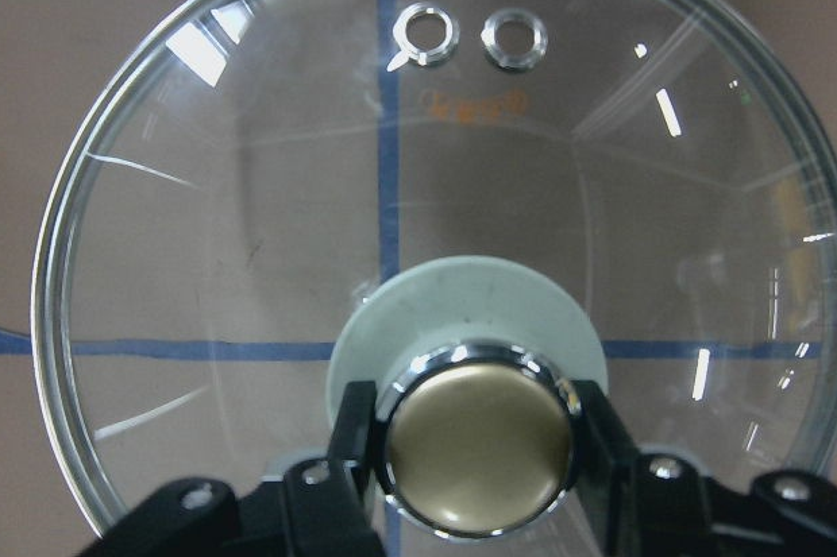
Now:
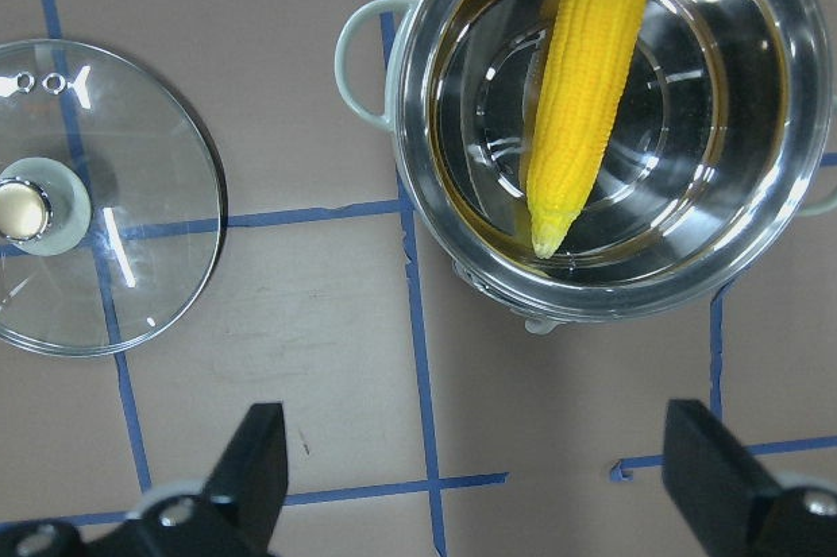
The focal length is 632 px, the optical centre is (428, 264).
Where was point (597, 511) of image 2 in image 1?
out of view
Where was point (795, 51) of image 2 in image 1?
out of view
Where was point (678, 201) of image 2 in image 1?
out of view
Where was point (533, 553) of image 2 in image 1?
out of view
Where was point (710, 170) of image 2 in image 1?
out of view
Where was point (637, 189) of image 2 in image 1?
out of view
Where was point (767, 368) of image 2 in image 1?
out of view
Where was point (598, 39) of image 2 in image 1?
out of view
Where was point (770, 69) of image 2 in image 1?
out of view
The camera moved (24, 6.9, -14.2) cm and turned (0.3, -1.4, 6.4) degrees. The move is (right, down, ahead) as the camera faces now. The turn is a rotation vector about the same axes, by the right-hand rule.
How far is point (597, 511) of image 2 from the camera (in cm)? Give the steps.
In image 1: out of view, so can't triangulate
Depth: about 54.3 cm
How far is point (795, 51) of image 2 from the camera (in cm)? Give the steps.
In image 1: out of view, so can't triangulate
Depth: about 34.4 cm
